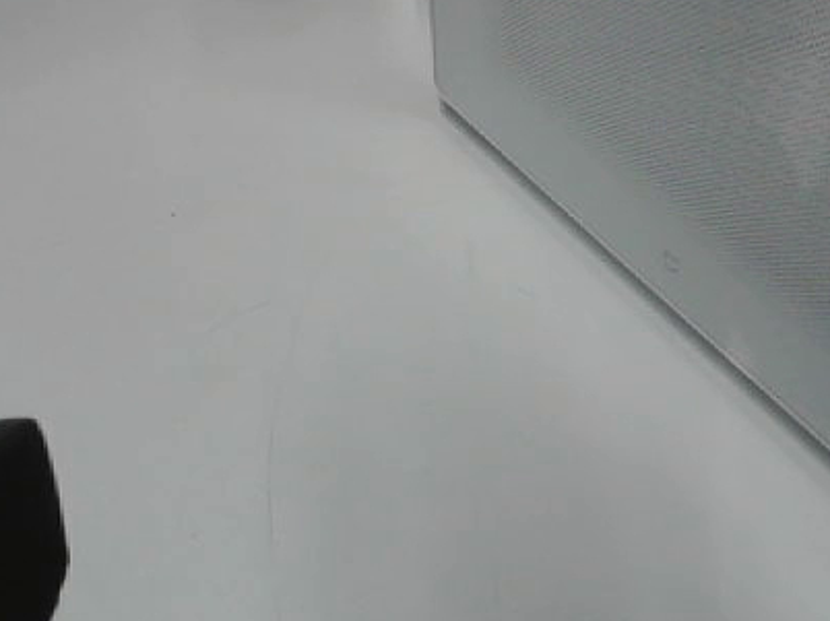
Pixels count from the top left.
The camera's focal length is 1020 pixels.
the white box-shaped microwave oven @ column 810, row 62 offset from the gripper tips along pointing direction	22 centimeters
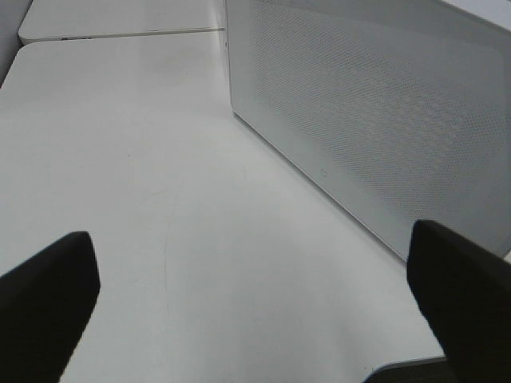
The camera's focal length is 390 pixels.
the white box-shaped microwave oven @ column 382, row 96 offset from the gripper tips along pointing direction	21 centimeters
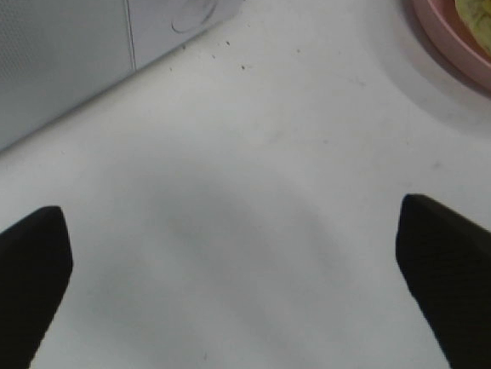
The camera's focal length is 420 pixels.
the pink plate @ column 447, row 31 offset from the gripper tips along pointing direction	21 centimeters
